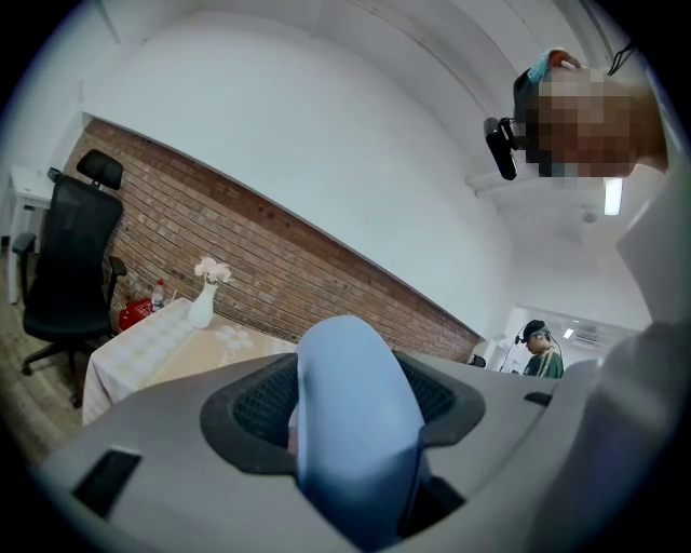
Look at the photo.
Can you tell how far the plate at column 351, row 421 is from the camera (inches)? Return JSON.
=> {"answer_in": 2.7}
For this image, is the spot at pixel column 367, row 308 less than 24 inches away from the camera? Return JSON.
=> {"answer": false}
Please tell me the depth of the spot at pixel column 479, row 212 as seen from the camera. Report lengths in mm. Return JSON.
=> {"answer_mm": 1609}
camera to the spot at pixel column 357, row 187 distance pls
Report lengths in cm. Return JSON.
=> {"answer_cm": 102.6}
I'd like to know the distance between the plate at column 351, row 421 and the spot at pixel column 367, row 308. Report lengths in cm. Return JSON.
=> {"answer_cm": 132.2}
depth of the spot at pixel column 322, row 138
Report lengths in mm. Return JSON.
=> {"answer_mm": 899}
